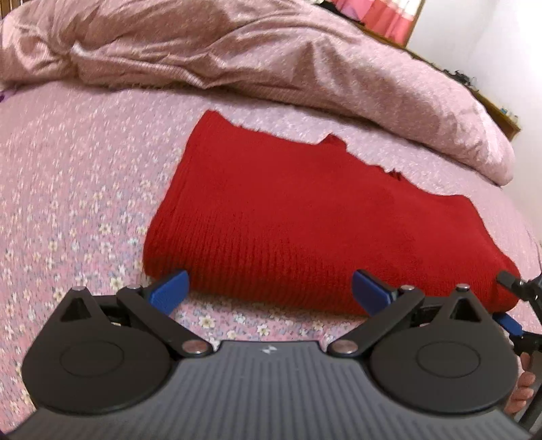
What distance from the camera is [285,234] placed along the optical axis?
0.184 m

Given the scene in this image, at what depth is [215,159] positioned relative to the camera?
0.231 m

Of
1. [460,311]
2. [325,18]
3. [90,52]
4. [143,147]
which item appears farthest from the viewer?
[325,18]

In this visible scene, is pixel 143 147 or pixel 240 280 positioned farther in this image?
pixel 143 147

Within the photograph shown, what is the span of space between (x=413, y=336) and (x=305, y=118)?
437 millimetres

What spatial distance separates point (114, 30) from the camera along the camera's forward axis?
0.308 metres

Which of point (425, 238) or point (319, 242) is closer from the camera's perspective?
point (319, 242)

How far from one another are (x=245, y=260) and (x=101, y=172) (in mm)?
197

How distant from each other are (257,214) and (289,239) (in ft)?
0.101

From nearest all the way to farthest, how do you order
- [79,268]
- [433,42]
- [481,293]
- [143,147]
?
[79,268] < [481,293] < [143,147] < [433,42]

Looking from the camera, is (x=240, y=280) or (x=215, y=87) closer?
(x=240, y=280)

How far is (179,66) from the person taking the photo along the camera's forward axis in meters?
0.377

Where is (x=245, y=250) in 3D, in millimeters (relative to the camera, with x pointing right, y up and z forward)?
(-17, -24, 165)

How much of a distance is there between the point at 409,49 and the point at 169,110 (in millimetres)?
2812

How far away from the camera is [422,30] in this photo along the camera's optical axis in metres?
1.799

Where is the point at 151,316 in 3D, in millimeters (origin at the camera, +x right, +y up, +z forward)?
(-40, -34, 72)

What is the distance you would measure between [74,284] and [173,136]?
9.01 inches

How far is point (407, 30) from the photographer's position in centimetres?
181.2

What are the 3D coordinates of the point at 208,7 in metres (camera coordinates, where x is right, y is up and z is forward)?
(-0.111, 0.366, 0.329)

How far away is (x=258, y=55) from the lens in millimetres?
379

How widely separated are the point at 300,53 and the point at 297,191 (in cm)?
30.6

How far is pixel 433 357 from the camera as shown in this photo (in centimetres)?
4.8

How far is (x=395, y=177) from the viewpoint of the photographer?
368mm
